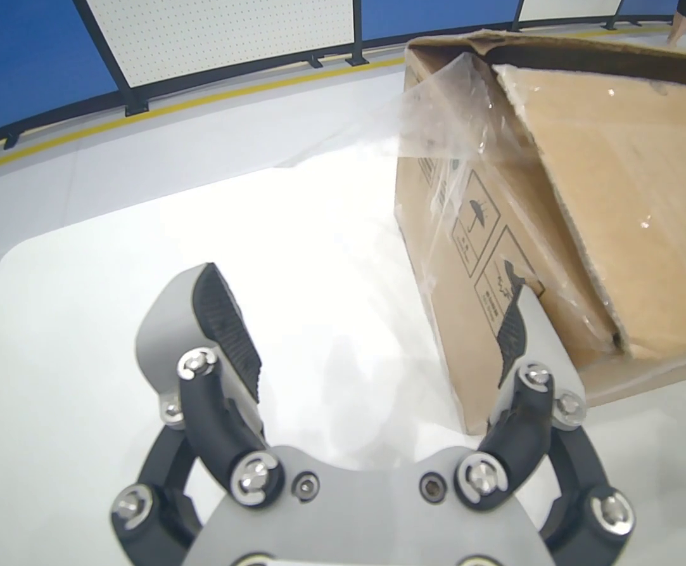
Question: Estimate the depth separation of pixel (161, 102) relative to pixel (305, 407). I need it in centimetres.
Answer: 163.1

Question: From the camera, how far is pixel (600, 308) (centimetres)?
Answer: 8.1

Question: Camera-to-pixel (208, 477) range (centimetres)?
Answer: 21.3

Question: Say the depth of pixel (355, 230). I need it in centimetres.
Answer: 32.5

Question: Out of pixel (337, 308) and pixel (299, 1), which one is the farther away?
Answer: pixel (299, 1)

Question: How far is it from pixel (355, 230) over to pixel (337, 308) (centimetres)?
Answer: 9.5

